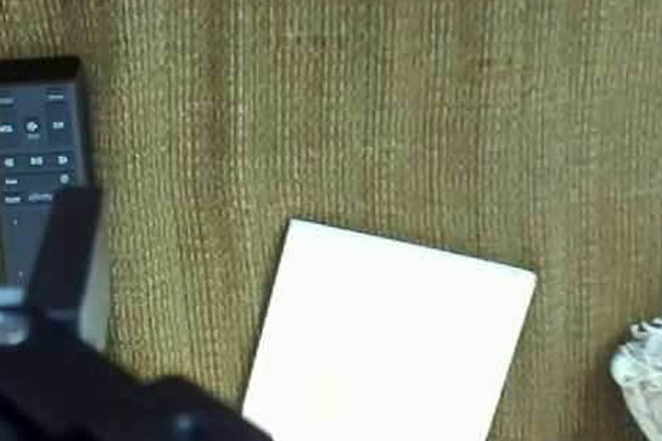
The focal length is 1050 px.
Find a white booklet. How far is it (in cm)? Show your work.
Position in the image: (387, 342)
Endpoints: (261, 329), (502, 389)
Apparent size = sqrt((502 - 261)^2 + (389 - 329)^2) = 248 px
Actual size: about 12.6 cm
Distance = focal length * actual size / apparent size = 1050 * 12.6 / 248 = 53.3 cm
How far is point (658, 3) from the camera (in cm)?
49.5
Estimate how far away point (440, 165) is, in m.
0.506
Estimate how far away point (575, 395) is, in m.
0.537
